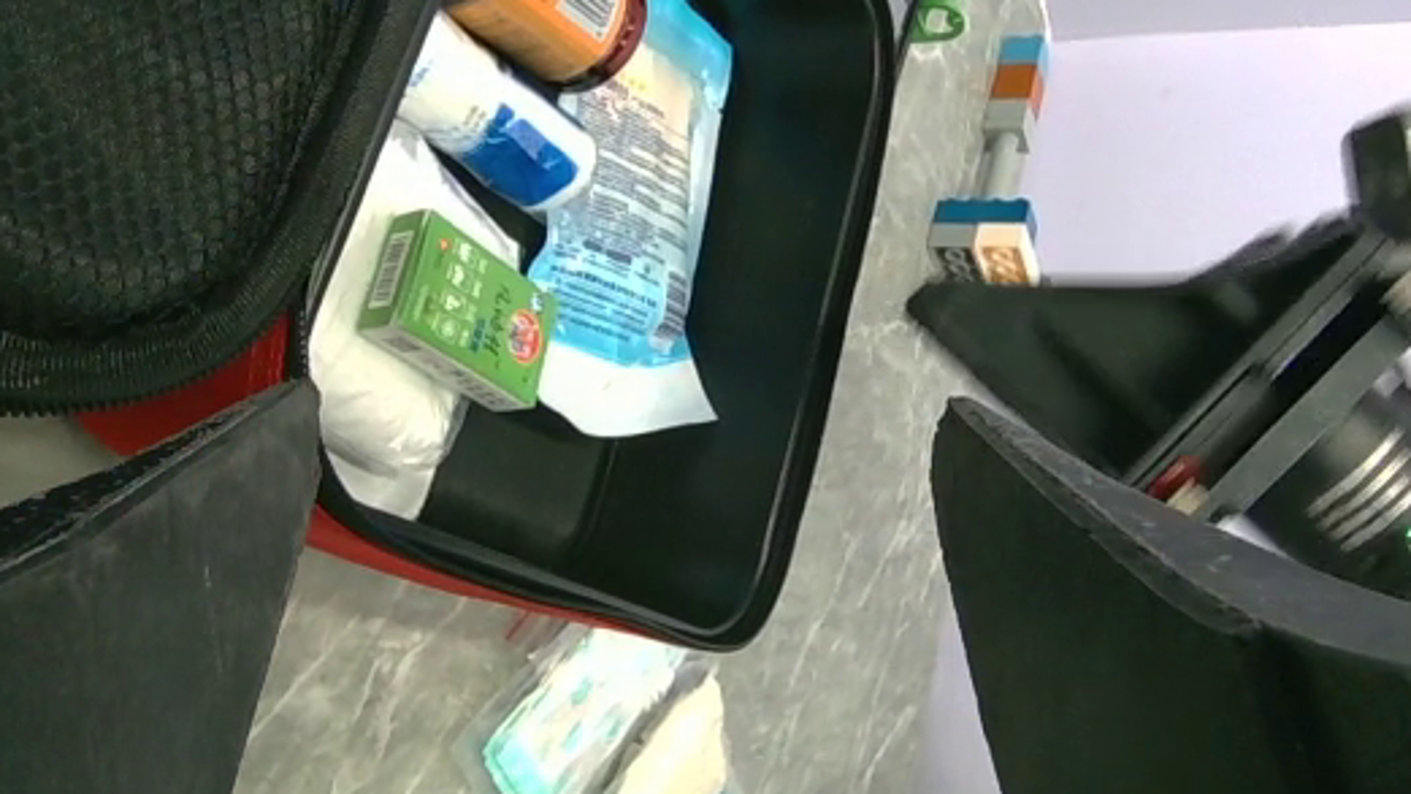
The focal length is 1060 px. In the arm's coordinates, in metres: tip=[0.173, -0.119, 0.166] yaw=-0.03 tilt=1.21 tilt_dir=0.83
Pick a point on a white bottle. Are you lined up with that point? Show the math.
White bottle: at (480, 117)
Going straight down, the gripper lands at: (263, 363)
Offset right in the image ≈ 0.107 m
Offset up in the image ≈ 0.050 m
Image right, in the arm's axes = (cos(yaw), sin(yaw)) = (cos(-0.03), sin(-0.03)) = (1.000, -0.030)
Image up, in the arm's axes = (-sin(yaw), cos(yaw)) = (0.030, 1.000)
Move = offset right × image right + offset up × image up = 0.107 × (1.000, -0.030) + 0.050 × (0.030, 1.000) = (0.108, 0.047) m
Goal = tip + move = (0.173, -0.119) + (0.108, 0.047) = (0.281, -0.072) m
Length of the move = √(0.108² + 0.047²) = 0.118 m
Lined up (within 0.02 m)? 0.118 ≥ 0.02, so no
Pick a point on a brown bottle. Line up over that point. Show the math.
Brown bottle: at (551, 4)
Going straight down, the gripper lands at: (263, 363)
Offset right in the image ≈ 0.123 m
Offset up in the image ≈ 0.084 m
Image right, in the arm's axes = (cos(yaw), sin(yaw)) = (cos(-0.03), sin(-0.03)) = (1.000, -0.030)
Image up, in the arm's axes = (-sin(yaw), cos(yaw)) = (0.030, 1.000)
Move = offset right × image right + offset up × image up = 0.123 × (1.000, -0.030) + 0.084 × (0.030, 1.000) = (0.126, 0.080) m
Goal = tip + move = (0.173, -0.119) + (0.126, 0.080) = (0.299, -0.039) m
Length of the move = √(0.126² + 0.080²) = 0.149 m
Lined up already (within 0.02 m)? 0.149 ≥ 0.02, so no
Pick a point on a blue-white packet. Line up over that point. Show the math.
Blue-white packet: at (618, 261)
Going straight down, the gripper lands at: (263, 363)
Offset right in the image ≈ 0.187 m
Offset up in the image ≈ 0.007 m
Image right, in the arm's axes = (cos(yaw), sin(yaw)) = (cos(-0.03), sin(-0.03)) = (1.000, -0.030)
Image up, in the arm's axes = (-sin(yaw), cos(yaw)) = (0.030, 1.000)
Move = offset right × image right + offset up × image up = 0.187 × (1.000, -0.030) + 0.007 × (0.030, 1.000) = (0.187, 0.001) m
Goal = tip + move = (0.173, -0.119) + (0.187, 0.001) = (0.360, -0.118) m
Length of the move = √(0.187² + 0.001²) = 0.187 m
Lined up already (within 0.02 m)? 0.187 ≥ 0.02, so no
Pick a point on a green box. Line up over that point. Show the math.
Green box: at (448, 307)
Going straight down, the gripper lands at: (263, 363)
Offset right in the image ≈ 0.088 m
Offset up in the image ≈ 0.000 m
Image right, in the arm's axes = (cos(yaw), sin(yaw)) = (cos(-0.03), sin(-0.03)) = (1.000, -0.030)
Image up, in the arm's axes = (-sin(yaw), cos(yaw)) = (0.030, 1.000)
Move = offset right × image right + offset up × image up = 0.088 × (1.000, -0.030) + 0.000 × (0.030, 1.000) = (0.088, -0.003) m
Goal = tip + move = (0.173, -0.119) + (0.088, -0.003) = (0.261, -0.122) m
Length of the move = √(0.088² + (-0.003)²) = 0.088 m
Lined up already (within 0.02 m)? 0.088 ≥ 0.02, so no
